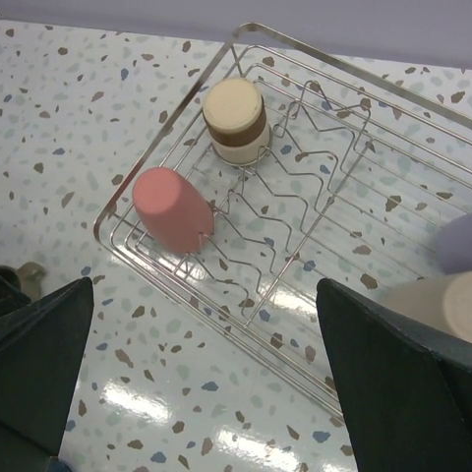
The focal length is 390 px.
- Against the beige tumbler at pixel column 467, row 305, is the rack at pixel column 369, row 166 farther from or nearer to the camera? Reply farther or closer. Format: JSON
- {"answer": "farther"}
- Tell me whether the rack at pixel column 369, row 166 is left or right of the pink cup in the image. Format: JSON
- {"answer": "right"}
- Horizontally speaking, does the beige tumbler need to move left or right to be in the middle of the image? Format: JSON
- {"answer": "left"}
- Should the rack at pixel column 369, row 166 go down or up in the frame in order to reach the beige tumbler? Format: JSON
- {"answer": "down"}
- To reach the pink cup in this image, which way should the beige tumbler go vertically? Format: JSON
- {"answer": "up"}
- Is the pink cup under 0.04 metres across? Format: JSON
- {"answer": false}
